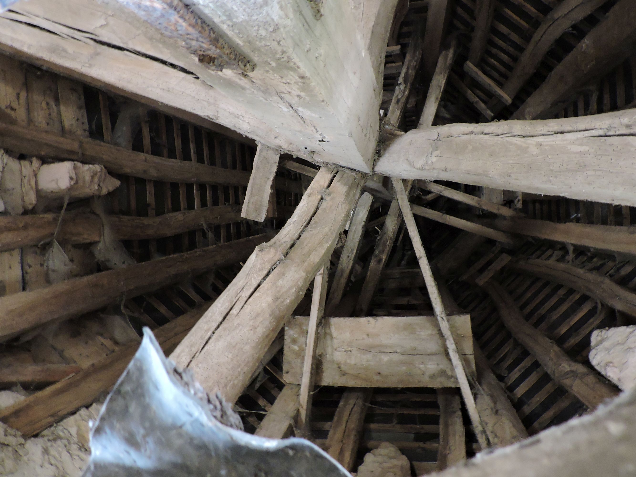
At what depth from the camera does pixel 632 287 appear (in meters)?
2.51

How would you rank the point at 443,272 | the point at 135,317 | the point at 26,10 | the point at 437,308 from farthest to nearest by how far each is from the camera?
the point at 443,272 → the point at 135,317 → the point at 437,308 → the point at 26,10

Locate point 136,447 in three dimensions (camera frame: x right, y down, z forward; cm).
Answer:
(-36, 41, 80)

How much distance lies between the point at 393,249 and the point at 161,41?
4829 mm

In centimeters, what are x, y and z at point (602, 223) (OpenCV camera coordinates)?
(208, -11, 299)

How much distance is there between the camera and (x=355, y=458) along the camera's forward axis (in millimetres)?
2602

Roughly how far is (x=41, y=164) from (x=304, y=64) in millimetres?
2074

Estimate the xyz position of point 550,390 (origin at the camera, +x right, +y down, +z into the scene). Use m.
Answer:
(1.57, 1.03, 2.75)

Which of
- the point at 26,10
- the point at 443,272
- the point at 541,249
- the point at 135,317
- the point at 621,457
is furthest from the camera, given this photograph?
the point at 443,272

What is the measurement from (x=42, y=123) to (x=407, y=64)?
8.91 feet

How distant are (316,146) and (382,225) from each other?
3.83 metres

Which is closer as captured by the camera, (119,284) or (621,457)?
(621,457)

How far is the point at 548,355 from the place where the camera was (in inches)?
111

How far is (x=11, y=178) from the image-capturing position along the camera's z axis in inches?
86.3

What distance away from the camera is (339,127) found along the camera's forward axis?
1.40 metres

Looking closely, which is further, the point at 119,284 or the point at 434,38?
the point at 434,38

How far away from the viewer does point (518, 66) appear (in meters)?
3.70

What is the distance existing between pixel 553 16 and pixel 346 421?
3.25 metres

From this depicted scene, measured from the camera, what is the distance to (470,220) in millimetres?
4820

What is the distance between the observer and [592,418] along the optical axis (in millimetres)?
419

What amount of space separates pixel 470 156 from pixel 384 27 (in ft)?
2.10

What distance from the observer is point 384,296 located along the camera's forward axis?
479 cm

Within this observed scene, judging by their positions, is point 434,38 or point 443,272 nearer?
point 434,38
